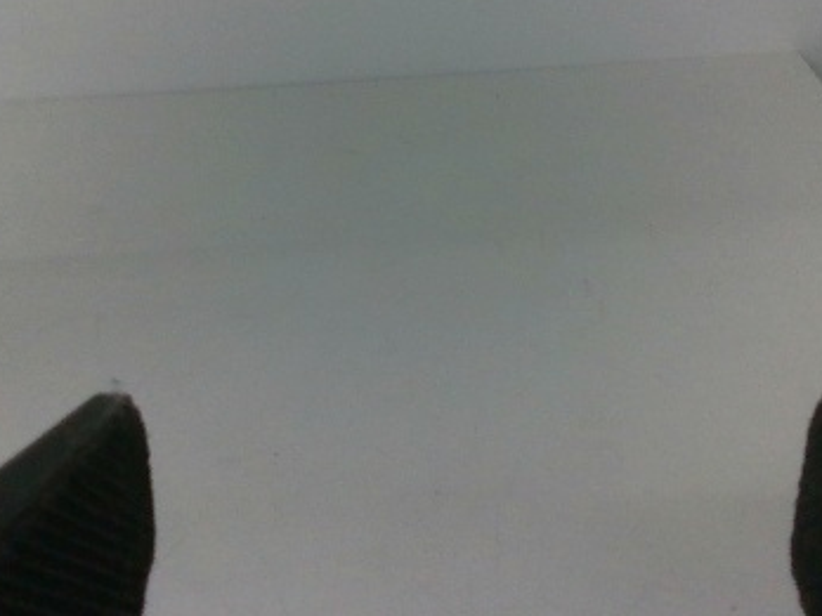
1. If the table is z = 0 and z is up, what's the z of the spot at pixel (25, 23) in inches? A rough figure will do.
Its height is 2 inches.
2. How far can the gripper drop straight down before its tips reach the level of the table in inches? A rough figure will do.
The tips are 7 inches up.
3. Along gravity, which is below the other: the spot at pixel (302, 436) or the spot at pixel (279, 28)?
The spot at pixel (302, 436) is lower.
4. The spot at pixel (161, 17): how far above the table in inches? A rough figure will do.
Its height is 2 inches.
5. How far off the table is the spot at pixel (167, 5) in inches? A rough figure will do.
Its height is 2 inches.
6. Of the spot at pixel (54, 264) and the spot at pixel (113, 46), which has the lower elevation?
It's the spot at pixel (54, 264).
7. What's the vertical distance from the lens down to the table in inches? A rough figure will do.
The camera is at 10 inches.
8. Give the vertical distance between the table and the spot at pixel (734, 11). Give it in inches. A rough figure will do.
Its height is 1 inch.
